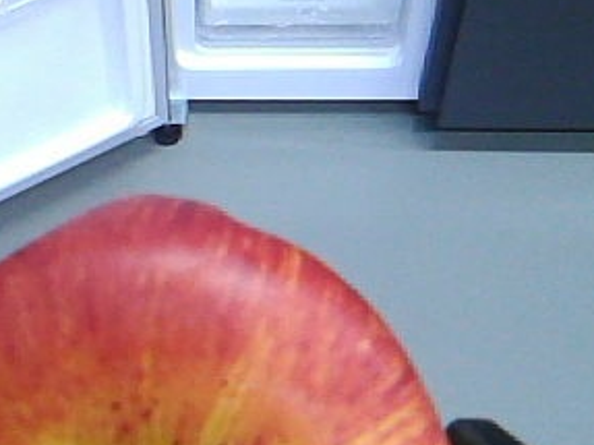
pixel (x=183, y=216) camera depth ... 0.11m
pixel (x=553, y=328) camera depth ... 1.34m
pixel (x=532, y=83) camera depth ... 1.44m
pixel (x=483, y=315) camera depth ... 1.34m
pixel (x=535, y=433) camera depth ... 1.25m
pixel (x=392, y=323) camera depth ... 1.33m
